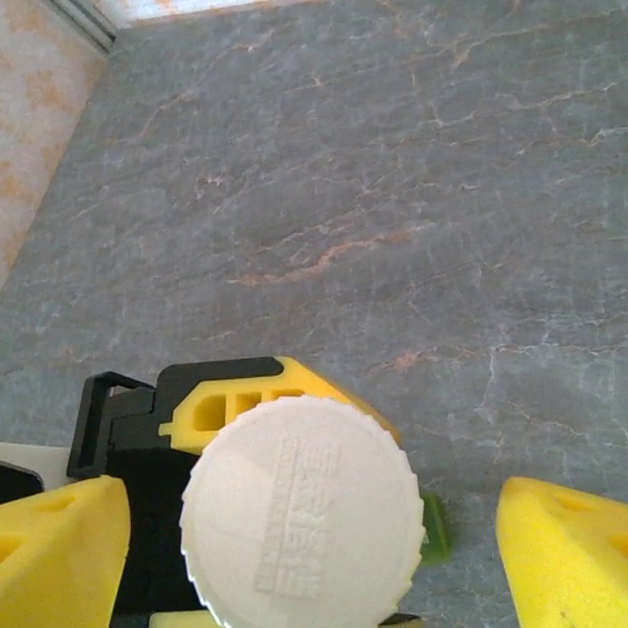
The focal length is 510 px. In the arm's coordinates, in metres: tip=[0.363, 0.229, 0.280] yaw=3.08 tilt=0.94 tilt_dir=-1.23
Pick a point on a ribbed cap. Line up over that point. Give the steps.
Ribbed cap: pixel (305, 513)
Spot straight below the gripper: (313, 502)
Gap right in the picture ≈ 0.004 m
Gap up in the picture ≈ -0.002 m
Picture right, in the arm's axes = (cos(yaw), sin(yaw)) = (cos(3.08), sin(3.08)) = (-0.998, 0.062)
Picture up, in the arm's axes = (-sin(yaw), cos(yaw)) = (-0.062, -0.998)
Move = gap right × picture right + gap up × picture up = 0.004 × (-0.998, 0.062) + (-0.002) × (-0.062, -0.998) = (-0.004, 0.002) m
New position = tip + move = (0.363, 0.229) + (-0.004, 0.002) = (0.359, 0.231) m
Length of the move = √((-0.004)² + 0.002²) = 0.004 m
Lined up to begin with (within 0.02 m)? 0.004 < 0.02, so yes
